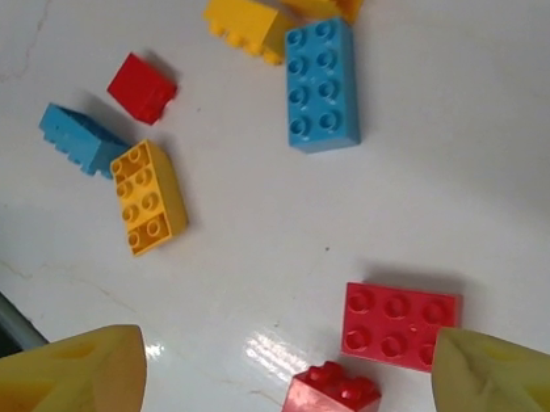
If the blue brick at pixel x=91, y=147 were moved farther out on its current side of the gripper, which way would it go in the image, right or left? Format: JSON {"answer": "left"}
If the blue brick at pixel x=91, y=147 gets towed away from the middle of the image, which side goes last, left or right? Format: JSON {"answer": "right"}
